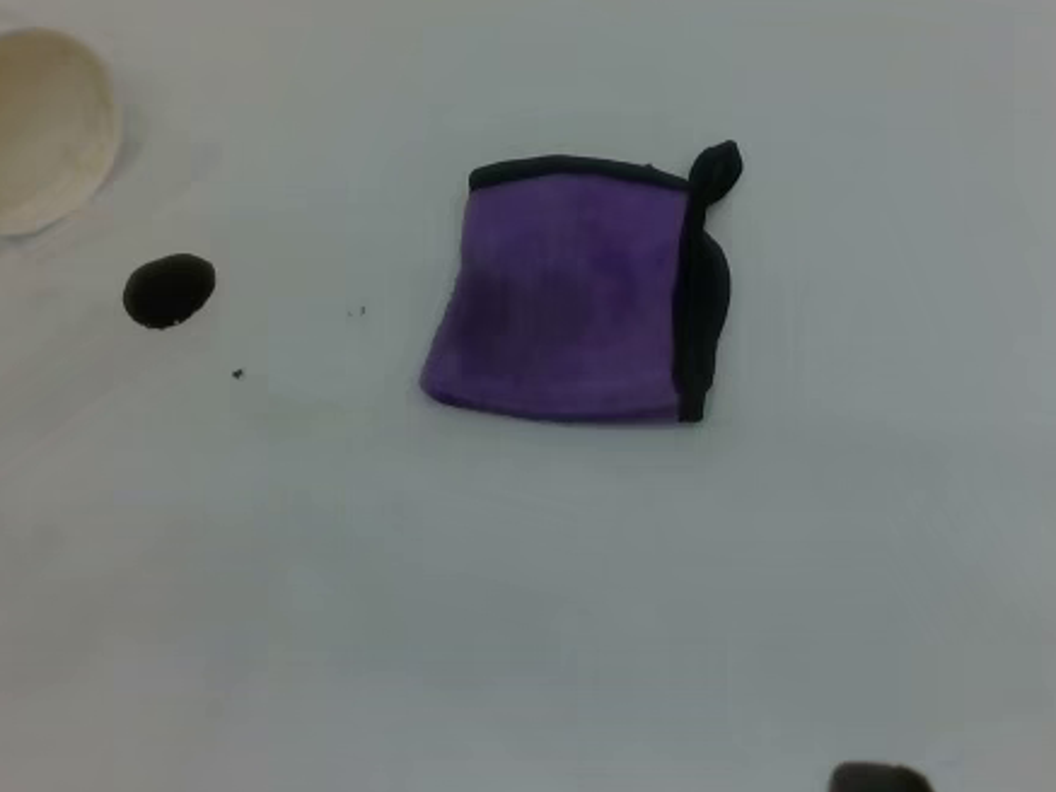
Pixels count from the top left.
The purple rag is roughly 109 mm across.
The depth at the purple rag is 585 mm.
